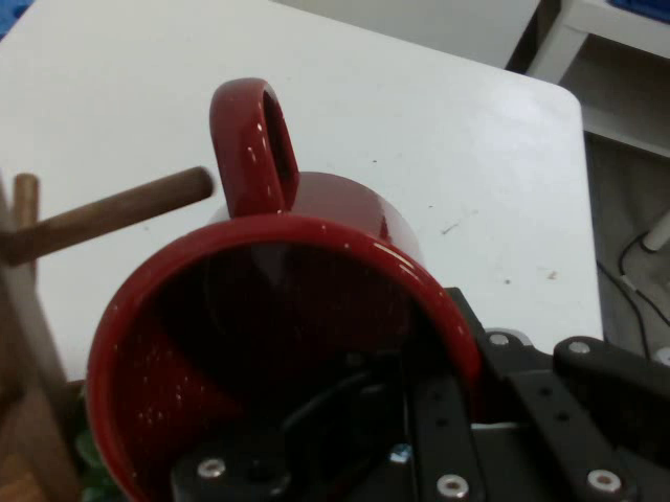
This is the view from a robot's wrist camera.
Is the surface at (x=494, y=36) nearer to the point the photo was taken from than the wooden peg @ (x=116, y=214)?
Answer:
No
How far is the wooden peg @ (x=116, y=214) to the surface at (x=494, y=36)? Tell me briefly.
Answer:
It's about 107.9 cm.
Quick one: depth of the surface at (x=522, y=132)? Tell me briefly.
Answer:
The camera is 68.3 cm from the surface at (x=522, y=132).
